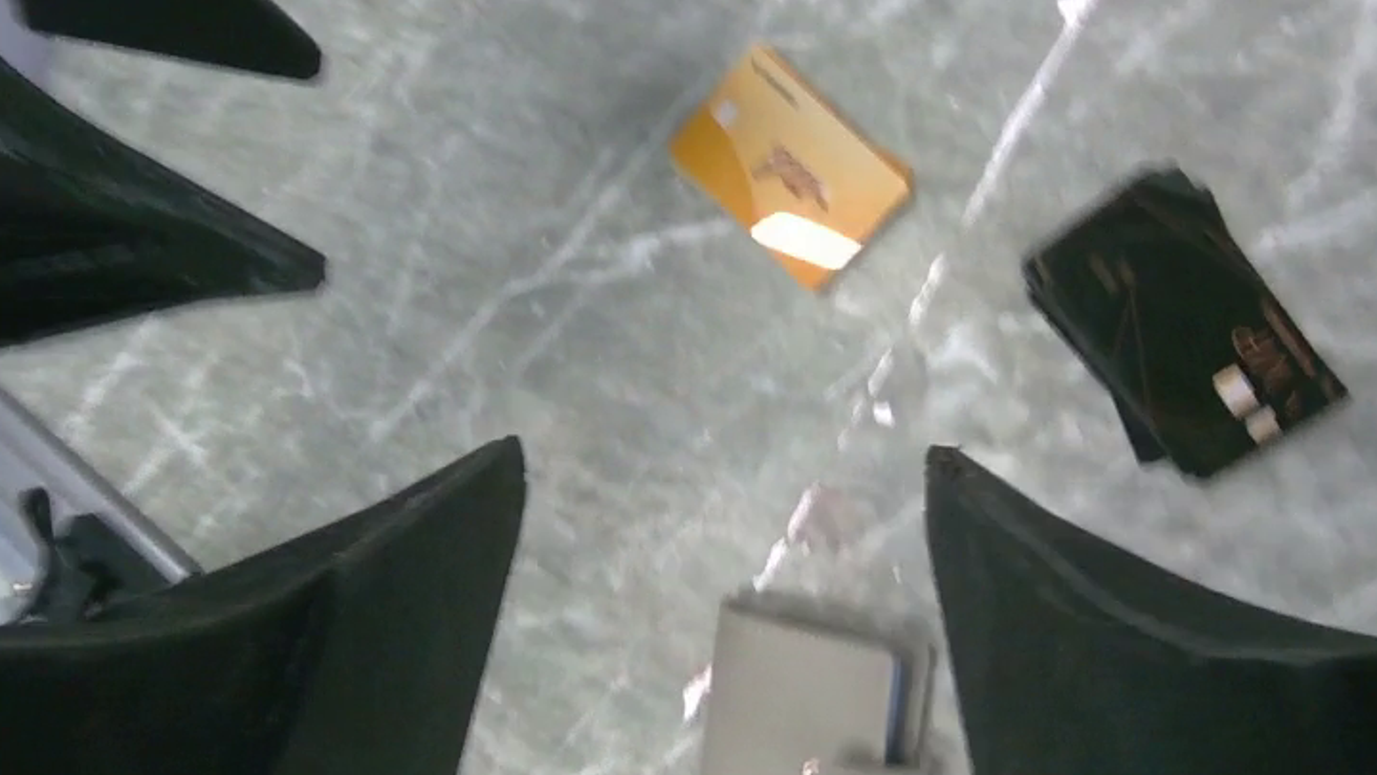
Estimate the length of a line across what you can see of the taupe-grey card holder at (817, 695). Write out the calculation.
Physical span ≈ 8.4 cm
Edge pixels: (708, 709), (924, 709)
Span in pixels = 924 − 708 = 216 px
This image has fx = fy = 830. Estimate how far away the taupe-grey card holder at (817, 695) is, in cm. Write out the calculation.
Depth = focal length × physical span / span in pixels = 830 × 8.4 / 216 = 32.3 cm
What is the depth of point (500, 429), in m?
0.37
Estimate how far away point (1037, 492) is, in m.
0.30
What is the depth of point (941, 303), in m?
0.31
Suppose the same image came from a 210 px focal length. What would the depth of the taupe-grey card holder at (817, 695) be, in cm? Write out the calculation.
Depth = focal length × physical span / span in pixels = 210 × 8.4 / 216 = 8.2 cm
